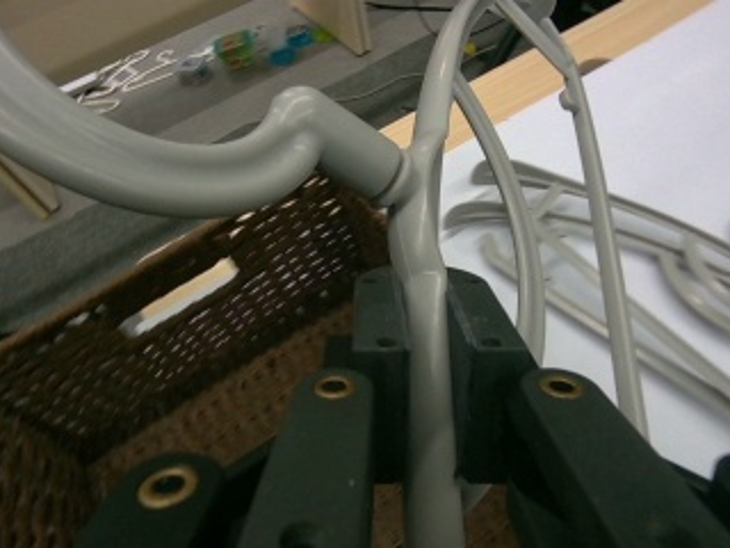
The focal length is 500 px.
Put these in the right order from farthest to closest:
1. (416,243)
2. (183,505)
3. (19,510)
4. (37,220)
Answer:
(37,220) > (19,510) > (416,243) > (183,505)

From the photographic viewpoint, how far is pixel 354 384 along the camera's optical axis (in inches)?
2.86

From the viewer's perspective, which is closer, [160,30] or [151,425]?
[151,425]

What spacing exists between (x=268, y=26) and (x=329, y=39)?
0.843 ft

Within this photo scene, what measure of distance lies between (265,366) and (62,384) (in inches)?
5.21

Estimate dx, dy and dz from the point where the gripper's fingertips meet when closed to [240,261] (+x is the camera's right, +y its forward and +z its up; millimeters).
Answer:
(-97, 229, 16)

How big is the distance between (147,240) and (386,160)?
4.949 ft

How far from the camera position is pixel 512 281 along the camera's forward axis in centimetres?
37.6

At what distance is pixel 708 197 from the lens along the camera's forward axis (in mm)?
384

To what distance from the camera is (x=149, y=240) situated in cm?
146.1

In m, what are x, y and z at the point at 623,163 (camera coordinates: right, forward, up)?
(0.223, 0.419, 0.095)

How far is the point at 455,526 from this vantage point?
0.084m

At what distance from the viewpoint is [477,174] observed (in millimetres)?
443

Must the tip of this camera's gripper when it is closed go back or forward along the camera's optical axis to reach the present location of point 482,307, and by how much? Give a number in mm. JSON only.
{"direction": "back", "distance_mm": 23}

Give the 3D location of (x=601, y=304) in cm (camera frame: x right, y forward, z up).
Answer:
(17.1, 35.3, -2.2)

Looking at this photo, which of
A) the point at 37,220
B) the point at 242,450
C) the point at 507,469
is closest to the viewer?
the point at 507,469

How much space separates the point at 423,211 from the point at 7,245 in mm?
1846

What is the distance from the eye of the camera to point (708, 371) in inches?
11.94

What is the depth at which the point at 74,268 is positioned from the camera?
145.9 centimetres

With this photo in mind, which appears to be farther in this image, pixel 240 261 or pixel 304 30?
pixel 304 30

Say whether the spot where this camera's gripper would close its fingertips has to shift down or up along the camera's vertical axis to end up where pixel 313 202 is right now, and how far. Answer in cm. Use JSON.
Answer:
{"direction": "up", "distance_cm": 5.7}

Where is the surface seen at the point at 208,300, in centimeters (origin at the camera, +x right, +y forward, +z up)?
(-11.0, 35.2, -1.9)

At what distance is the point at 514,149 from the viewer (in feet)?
1.475

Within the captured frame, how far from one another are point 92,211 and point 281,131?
1.725 meters

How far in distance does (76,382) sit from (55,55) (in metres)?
1.223

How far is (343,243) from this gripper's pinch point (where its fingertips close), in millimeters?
263

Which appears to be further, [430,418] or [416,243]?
[416,243]
